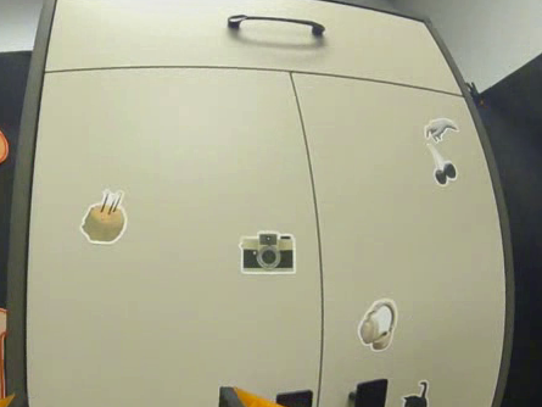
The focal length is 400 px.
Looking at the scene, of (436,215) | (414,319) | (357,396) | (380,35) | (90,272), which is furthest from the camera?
(380,35)

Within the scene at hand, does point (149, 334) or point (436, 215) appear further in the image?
point (436, 215)

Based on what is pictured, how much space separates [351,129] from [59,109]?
11.76 inches

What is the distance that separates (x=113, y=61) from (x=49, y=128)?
0.110 m

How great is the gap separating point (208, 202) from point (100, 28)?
0.846ft

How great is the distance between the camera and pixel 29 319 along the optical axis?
0.832 ft

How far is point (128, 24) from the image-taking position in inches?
14.89

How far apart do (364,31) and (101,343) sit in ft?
1.711

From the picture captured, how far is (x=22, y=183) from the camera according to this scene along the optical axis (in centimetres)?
28.4

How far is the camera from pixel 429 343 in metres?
0.360

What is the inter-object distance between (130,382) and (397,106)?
42.8 centimetres

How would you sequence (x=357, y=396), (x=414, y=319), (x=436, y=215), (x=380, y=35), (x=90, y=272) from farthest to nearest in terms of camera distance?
(x=380, y=35), (x=436, y=215), (x=414, y=319), (x=357, y=396), (x=90, y=272)

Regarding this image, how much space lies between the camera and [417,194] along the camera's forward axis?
0.407 m

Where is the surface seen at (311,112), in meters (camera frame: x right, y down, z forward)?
(0.047, -0.105, 0.401)

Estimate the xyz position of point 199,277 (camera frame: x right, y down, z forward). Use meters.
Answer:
(-0.057, 0.069, 0.312)

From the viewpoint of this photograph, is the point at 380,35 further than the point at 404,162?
Yes

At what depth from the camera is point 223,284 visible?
0.317 metres

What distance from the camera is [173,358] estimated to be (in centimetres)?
28.5

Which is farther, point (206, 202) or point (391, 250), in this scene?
point (391, 250)

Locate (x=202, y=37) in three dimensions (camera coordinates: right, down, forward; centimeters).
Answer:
(-6.1, -21.1, 39.9)

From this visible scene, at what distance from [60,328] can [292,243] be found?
0.215 m

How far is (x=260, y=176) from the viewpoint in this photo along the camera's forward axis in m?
0.358

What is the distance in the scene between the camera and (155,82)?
360 mm
